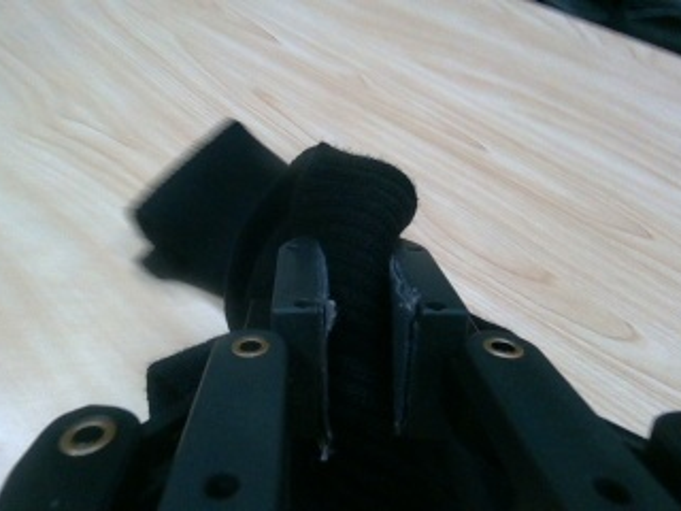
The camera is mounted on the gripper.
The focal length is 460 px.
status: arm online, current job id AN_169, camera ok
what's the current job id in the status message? AN_169
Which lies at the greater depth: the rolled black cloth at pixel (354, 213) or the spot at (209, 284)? The spot at (209, 284) is more distant.
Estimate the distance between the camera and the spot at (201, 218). Roughly 20.8 cm.
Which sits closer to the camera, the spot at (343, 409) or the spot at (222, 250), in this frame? The spot at (343, 409), it seems.
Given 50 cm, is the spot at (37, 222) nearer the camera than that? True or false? True.
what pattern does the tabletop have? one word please woodgrain
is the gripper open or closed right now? closed on the fabric
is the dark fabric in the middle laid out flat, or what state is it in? bunched and folded over
